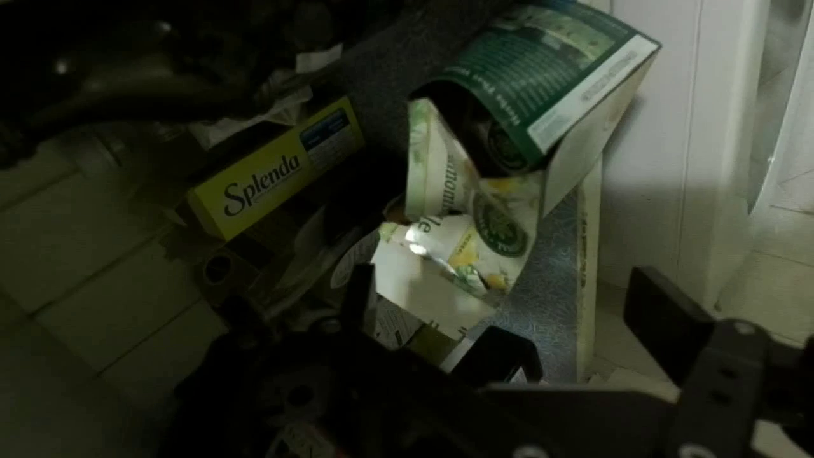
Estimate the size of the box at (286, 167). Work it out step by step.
Real size ≈ 15.0 cm
Opposite edges: (198, 221), (357, 125)
Apparent size = √((357 - 198)² + (221 - 125)²) = 186 px
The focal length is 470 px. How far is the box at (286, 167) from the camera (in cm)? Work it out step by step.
Depth = focal length × real size / apparent size = 470 × 15.0 / 186 = 37.9 cm
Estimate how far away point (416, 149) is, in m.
0.19
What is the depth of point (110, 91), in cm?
12.6
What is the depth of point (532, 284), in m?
0.38
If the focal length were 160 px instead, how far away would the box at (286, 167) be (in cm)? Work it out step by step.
Depth = focal length × real size / apparent size = 160 × 15.0 / 186 = 12.9 cm
